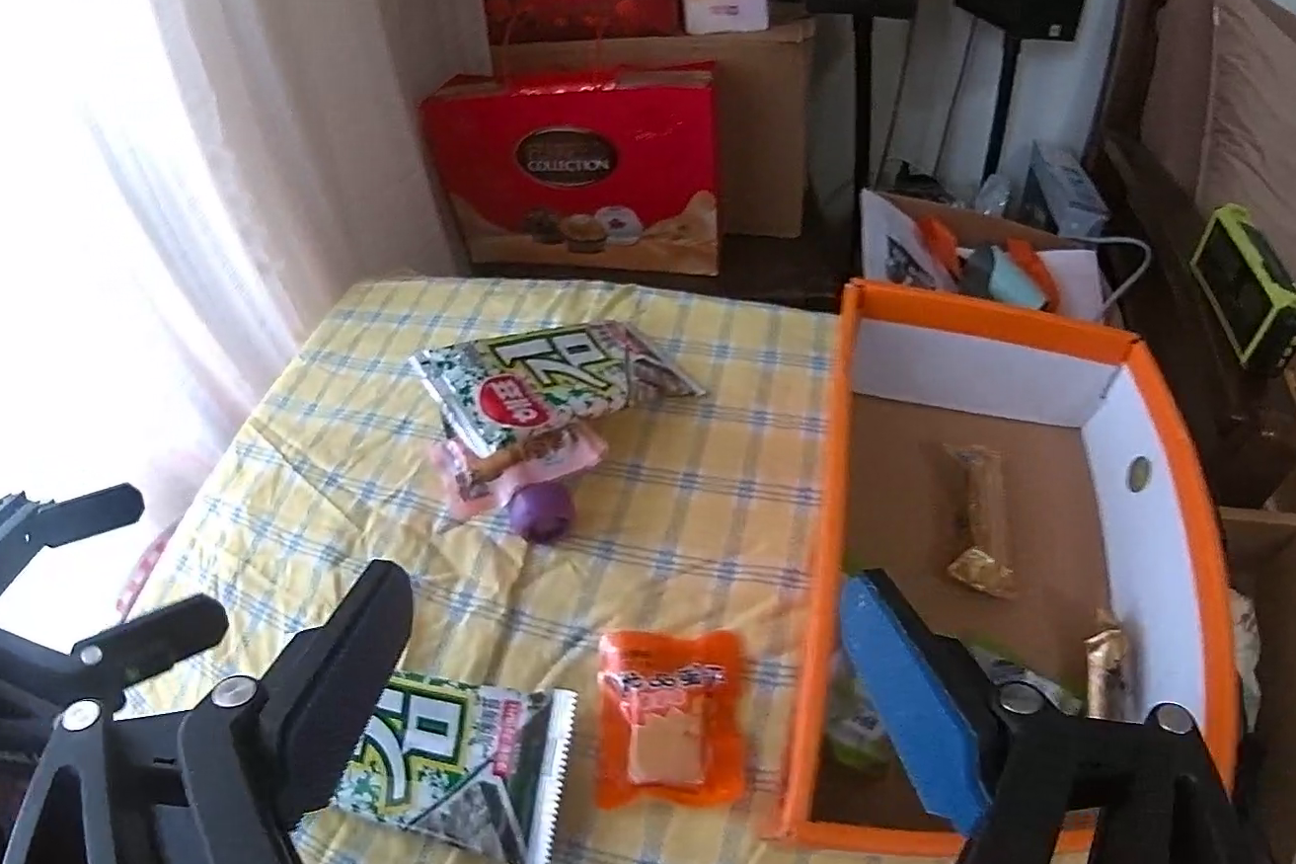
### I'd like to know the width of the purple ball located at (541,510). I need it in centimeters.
approx. 3.0 centimeters

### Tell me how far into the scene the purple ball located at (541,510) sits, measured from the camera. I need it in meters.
approx. 0.274 meters

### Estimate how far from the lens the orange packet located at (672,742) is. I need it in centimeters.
approx. 21.0 centimeters

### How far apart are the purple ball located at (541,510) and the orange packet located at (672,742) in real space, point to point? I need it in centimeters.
approx. 11.9 centimeters

